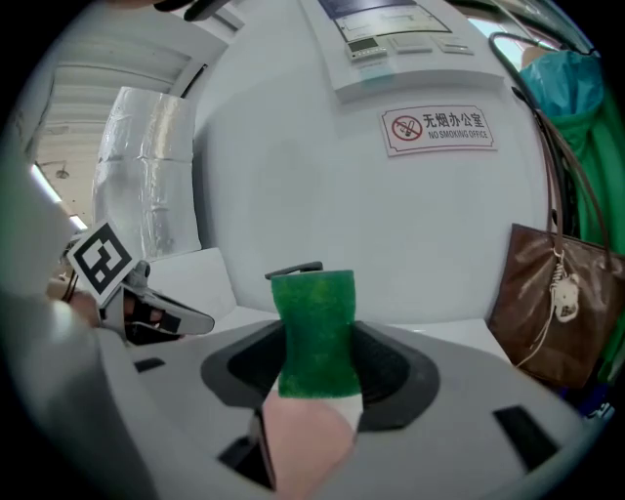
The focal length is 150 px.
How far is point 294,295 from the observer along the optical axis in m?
0.102

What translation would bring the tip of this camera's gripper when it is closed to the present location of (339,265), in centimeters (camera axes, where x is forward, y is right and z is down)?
(23.6, 6.1, -1.5)

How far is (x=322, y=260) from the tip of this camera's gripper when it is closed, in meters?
0.253

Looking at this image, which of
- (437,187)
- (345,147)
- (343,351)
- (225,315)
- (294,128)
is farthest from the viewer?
(225,315)

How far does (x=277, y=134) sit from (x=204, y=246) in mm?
566

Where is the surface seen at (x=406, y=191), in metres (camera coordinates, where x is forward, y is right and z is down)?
(0.259, 0.181, -0.115)

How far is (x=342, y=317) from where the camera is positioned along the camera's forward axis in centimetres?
10.2

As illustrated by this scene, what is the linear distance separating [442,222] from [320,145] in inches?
12.60

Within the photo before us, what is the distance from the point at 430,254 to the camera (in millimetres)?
255

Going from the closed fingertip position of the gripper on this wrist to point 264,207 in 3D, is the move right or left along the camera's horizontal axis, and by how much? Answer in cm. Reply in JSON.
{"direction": "left", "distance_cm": 14.5}

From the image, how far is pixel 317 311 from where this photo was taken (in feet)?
0.330

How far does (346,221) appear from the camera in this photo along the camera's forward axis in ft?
1.051

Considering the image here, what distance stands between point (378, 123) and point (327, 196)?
0.206 m

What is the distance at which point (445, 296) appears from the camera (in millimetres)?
247

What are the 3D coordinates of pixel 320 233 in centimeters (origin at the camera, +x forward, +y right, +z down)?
(35.0, 1.0, -3.7)

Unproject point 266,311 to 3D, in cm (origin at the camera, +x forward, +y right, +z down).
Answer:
(46.4, -17.1, 21.0)

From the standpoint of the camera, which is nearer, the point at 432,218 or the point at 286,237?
the point at 432,218

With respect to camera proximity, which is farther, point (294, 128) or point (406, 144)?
point (294, 128)

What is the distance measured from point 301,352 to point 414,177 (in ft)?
1.110

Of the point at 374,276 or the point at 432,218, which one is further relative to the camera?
the point at 374,276

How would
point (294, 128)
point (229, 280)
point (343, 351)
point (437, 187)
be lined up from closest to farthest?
point (343, 351) → point (437, 187) → point (294, 128) → point (229, 280)

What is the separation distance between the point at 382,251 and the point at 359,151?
0.223 meters

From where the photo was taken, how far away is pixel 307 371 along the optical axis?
0.090m

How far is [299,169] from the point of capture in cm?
34.6

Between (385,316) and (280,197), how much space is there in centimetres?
40.0

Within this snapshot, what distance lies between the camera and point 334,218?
0.330m

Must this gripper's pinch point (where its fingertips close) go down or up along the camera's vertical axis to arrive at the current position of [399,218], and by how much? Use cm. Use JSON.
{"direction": "up", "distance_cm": 11.6}
